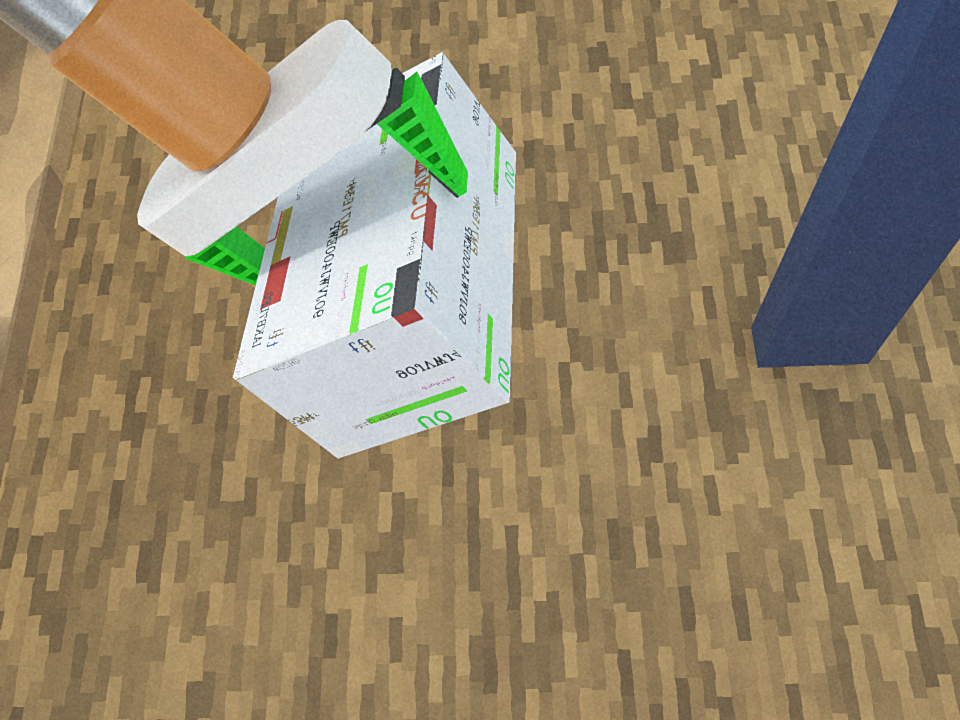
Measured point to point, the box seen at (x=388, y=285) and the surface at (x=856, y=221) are 1.1m apart.
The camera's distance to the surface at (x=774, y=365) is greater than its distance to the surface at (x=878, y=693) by 0.2m.
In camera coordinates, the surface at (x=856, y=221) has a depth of 1.3m.
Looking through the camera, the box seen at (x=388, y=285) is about 0.4m away.
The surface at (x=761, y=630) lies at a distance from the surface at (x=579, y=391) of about 0.5m.
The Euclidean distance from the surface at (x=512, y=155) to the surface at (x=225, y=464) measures 1.3m.
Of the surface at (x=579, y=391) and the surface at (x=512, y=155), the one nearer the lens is the surface at (x=512, y=155).
